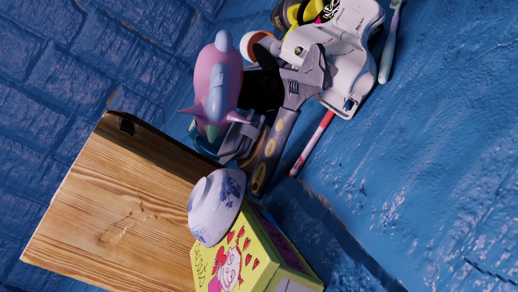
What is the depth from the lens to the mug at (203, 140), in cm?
84.9
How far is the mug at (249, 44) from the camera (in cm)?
93.3
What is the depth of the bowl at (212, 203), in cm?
50.4
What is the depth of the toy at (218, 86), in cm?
67.2
